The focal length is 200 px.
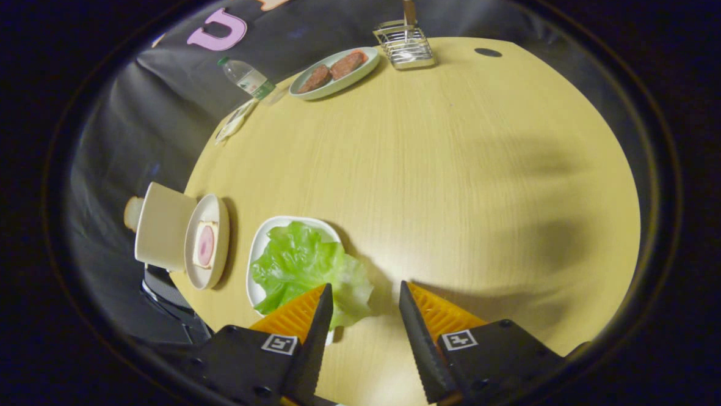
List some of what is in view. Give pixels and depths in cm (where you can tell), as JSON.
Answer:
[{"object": "white tray", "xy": [258, 245], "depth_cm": 22.1}, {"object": "wire rack", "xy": [404, 43]}, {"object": "small round plate", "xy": [211, 209], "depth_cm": 33.3}, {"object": "cream toaster", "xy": [161, 227]}, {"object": "water bottle", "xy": [247, 79]}, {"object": "round wooden table", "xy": [460, 184], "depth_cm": 16.5}]

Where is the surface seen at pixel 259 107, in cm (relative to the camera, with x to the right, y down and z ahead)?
(-30.6, -33.1, 48.7)

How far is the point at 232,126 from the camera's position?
0.484 metres

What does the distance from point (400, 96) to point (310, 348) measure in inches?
12.81

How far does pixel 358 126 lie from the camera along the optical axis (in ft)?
0.831

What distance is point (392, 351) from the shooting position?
12.7cm

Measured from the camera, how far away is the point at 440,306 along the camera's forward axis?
0.317ft

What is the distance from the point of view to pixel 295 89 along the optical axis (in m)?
0.365

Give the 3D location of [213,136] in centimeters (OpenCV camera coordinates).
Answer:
(-65.0, -34.6, 66.4)

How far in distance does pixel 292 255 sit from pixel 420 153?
170 mm

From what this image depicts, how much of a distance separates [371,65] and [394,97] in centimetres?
11.5

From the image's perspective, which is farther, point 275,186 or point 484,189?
point 275,186

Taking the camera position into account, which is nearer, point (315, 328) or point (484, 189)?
point (315, 328)

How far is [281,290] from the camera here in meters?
0.162

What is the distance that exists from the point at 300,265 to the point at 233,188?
28.2 centimetres

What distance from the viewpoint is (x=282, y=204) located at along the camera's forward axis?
0.251 m

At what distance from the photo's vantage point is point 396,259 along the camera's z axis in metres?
0.162
